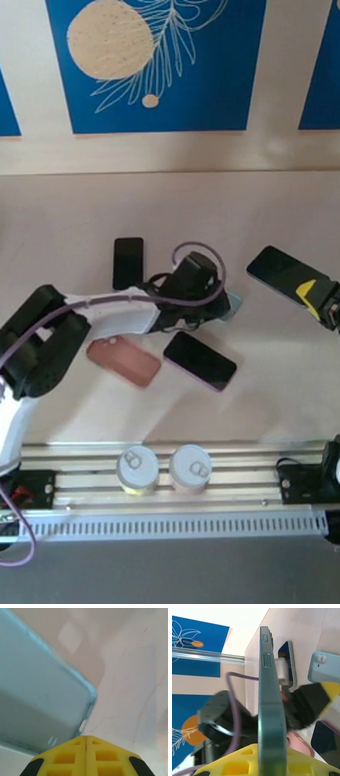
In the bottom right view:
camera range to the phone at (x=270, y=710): 60 millimetres
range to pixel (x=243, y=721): 251 millimetres
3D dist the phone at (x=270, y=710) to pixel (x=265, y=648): 60 millimetres
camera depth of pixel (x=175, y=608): 660 millimetres
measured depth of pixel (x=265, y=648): 109 millimetres
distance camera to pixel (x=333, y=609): 338 millimetres
